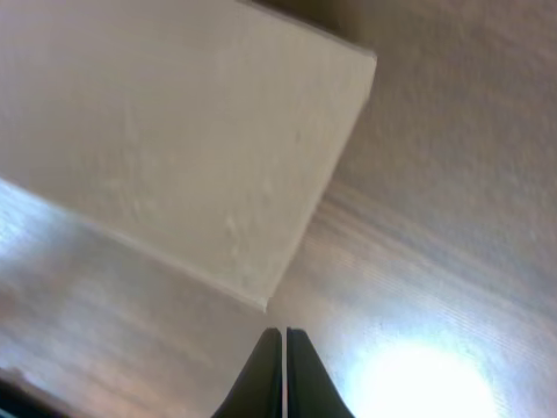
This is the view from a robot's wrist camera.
* **the point at [418, 243] depth (meters):** 0.298
* **the point at [241, 240] depth (meters):** 0.186
* **the point at [69, 331] depth (meters):** 0.373
* **the point at [192, 145] depth (meters):** 0.197
* **the point at [244, 27] depth (meters):** 0.191
* **the point at [511, 168] depth (meters):** 0.276
* **the point at [192, 145] to the point at [91, 33] dist (meters):** 0.085
* **Euclidean distance the point at [241, 240] to the point at [69, 331] (meters):** 0.286
